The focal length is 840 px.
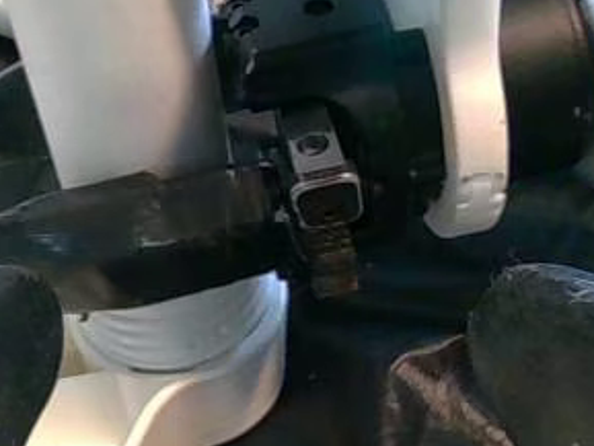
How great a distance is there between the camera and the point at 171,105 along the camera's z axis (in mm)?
153

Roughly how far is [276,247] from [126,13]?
0.164 feet

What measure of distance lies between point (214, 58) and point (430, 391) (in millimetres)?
97

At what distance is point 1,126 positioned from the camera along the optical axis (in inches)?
7.26

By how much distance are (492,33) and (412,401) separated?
9.5 centimetres

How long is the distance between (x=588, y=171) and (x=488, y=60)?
0.169 feet

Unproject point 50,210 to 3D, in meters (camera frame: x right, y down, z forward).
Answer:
(-0.045, -0.002, 0.151)

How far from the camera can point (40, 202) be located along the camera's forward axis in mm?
154

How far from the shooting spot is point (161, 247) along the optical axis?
15.0cm

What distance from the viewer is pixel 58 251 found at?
0.491 ft

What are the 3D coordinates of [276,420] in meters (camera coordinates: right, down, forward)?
(-0.005, 0.049, 0.209)

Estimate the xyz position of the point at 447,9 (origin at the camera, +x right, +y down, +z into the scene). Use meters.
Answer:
(0.024, -0.035, 0.142)

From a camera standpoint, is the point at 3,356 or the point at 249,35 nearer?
the point at 3,356

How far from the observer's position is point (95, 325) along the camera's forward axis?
0.191m

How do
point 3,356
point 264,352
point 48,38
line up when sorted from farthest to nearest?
point 264,352
point 48,38
point 3,356

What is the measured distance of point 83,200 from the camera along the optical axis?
151mm

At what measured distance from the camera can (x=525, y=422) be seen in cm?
9.7

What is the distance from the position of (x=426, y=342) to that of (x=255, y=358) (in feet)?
0.151

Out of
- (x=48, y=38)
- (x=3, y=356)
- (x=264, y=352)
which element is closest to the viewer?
(x=3, y=356)

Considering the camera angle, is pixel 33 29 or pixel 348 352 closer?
pixel 33 29

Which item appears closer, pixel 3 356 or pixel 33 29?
pixel 3 356

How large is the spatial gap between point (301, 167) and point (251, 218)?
1.4 cm

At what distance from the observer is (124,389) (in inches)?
7.82
